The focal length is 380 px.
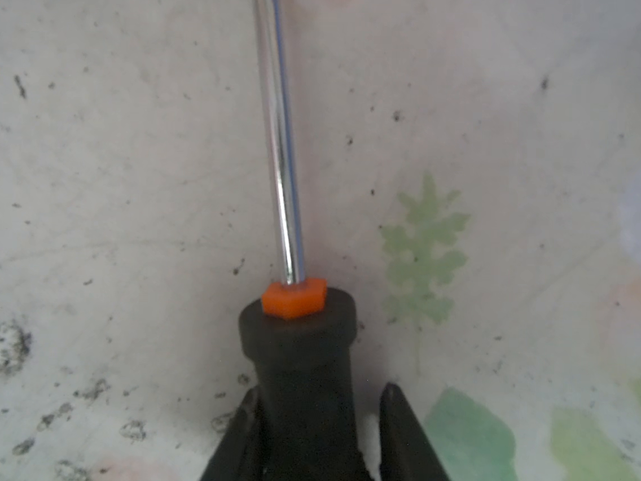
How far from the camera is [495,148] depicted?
0.089 meters

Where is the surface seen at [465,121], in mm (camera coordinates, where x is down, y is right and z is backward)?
(-27, 34, -87)

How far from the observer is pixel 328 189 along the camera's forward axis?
0.091m

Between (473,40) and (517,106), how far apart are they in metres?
0.018

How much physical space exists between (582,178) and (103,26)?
11.6 cm

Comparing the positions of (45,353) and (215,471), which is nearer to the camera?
(215,471)

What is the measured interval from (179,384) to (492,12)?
0.113m

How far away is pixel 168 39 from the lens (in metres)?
0.082

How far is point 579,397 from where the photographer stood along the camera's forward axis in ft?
0.343

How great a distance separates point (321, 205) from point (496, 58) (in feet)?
0.171

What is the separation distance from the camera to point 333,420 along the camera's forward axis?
83 millimetres

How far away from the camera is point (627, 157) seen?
8.9cm

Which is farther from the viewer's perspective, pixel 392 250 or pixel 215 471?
pixel 392 250

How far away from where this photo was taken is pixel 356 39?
8.3 centimetres

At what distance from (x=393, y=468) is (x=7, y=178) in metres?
0.104

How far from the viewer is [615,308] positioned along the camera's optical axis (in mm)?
98

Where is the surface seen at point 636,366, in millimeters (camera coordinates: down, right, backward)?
(30, 83, -102)

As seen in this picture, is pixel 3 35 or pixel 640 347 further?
pixel 640 347

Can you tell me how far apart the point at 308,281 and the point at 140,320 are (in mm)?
43

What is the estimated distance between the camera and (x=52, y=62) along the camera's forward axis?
0.082 m

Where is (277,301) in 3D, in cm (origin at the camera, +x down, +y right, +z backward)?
(1.2, -0.9, -8.3)
